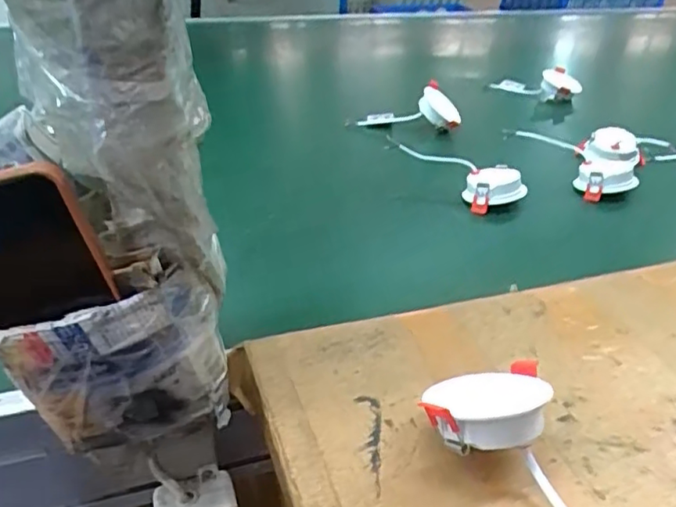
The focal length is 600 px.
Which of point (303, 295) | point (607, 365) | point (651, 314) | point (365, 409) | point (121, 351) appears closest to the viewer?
point (121, 351)

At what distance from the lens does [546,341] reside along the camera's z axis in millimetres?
442

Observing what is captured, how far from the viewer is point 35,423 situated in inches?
15.91

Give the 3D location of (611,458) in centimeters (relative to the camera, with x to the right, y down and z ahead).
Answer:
(16.4, 12.3, 35.8)

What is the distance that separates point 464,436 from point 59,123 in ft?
0.877

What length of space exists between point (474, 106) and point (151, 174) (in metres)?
0.905

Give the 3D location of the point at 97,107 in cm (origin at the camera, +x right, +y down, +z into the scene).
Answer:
(-11.3, -6.9, 28.1)

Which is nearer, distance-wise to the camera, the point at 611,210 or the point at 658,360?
the point at 658,360

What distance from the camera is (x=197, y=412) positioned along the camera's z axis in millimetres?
373

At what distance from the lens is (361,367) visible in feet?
1.358

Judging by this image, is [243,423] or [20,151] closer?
[20,151]

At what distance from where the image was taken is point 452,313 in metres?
0.475

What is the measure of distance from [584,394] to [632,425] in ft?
0.111

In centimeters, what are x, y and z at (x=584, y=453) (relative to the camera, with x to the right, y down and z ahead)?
(14.9, 12.1, 36.2)

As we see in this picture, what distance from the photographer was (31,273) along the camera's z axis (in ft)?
1.564

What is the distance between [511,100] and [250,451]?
85.1 cm

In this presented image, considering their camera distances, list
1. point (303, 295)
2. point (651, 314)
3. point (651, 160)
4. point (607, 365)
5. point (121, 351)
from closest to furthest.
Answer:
point (121, 351) → point (607, 365) → point (651, 314) → point (303, 295) → point (651, 160)

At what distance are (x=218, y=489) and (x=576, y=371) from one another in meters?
0.266

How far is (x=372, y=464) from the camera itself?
34.7 cm

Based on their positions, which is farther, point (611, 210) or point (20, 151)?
point (611, 210)

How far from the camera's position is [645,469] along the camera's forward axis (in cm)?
35.2

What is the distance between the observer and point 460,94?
1.092 metres

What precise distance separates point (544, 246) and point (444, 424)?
428 mm
